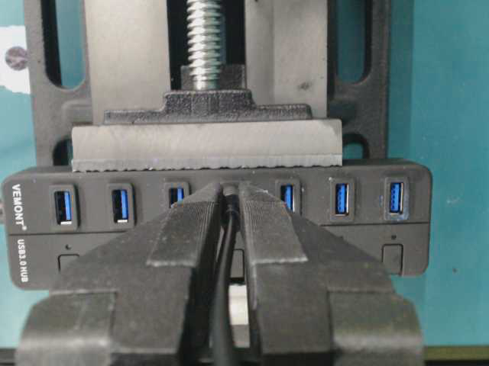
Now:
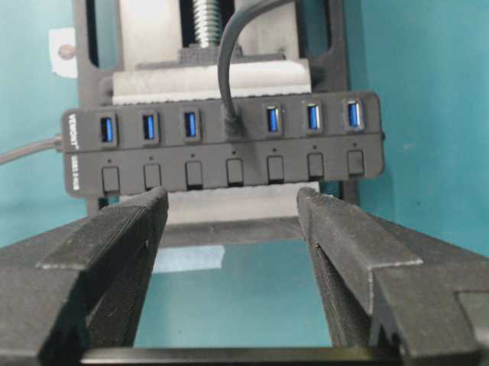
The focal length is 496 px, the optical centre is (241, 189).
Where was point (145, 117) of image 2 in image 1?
[116, 191]
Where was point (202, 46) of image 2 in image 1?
[197, 86]
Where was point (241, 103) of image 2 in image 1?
[246, 176]
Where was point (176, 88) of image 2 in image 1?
[159, 152]
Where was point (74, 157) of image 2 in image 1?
[21, 240]
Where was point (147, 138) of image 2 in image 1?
[118, 218]
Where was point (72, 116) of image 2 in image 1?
[17, 186]
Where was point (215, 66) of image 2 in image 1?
[212, 124]
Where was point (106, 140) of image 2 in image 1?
[64, 219]
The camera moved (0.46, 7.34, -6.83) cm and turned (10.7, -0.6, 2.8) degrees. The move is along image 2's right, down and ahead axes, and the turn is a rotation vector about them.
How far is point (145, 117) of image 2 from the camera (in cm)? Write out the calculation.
Same point in image 1: (116, 191)
Lens distortion: small
Corrected for the turn = (116, 191) rotated by (-10.7, 0.6, -2.8) degrees = (122, 291)
Disparity in y = 291 - 117 = 174 px
Pixels from centre = 291 - 189 = 102 px
Depth = (focal length * move down - pixels from centre * move ahead) / disparity = (496 * 7.34 - 102 * (-6.83)) / 174 = (3640.64 - (-696.66)) / 174 = 4337.3 / 174 = 24.9 cm
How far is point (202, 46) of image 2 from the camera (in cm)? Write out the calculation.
Same point in image 1: (197, 86)
Lens distortion: small
Corrected for the turn = (197, 86) rotated by (-10.7, 0.6, -2.8) degrees = (200, 182)
Disparity in y = 182 - 46 = 136 px
Pixels from centre = 182 - 189 = -7 px
Depth = (focal length * move down - pixels from centre * move ahead) / disparity = (496 * 7.34 - (-7) * (-6.83)) / 136 = (3640.64 - 47.81) / 136 = 3592.83 / 136 = 26.4 cm
